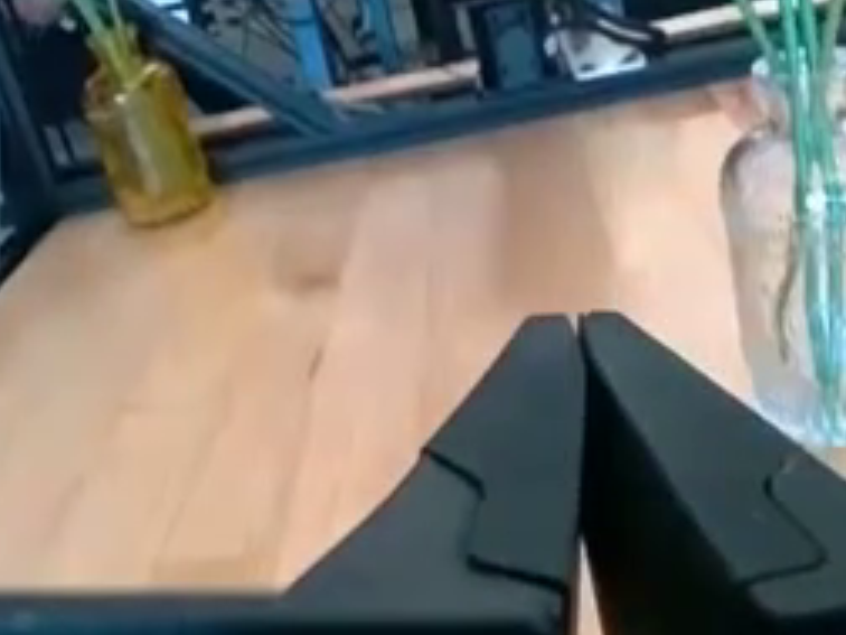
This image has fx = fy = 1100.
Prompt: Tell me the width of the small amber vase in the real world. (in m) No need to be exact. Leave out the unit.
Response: 0.06

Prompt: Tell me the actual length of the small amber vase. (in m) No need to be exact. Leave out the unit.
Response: 0.13

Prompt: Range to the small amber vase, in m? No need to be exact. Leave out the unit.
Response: 0.70

